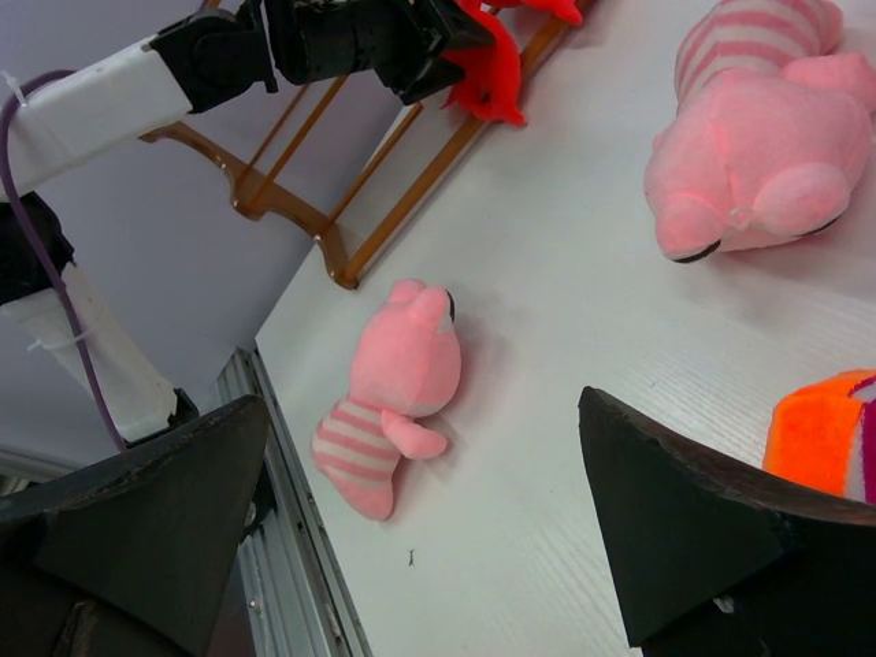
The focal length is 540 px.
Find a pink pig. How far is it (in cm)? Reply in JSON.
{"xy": [405, 370], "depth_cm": 42.0}
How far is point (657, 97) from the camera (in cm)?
44.2
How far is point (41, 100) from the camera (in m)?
0.396
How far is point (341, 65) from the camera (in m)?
0.450
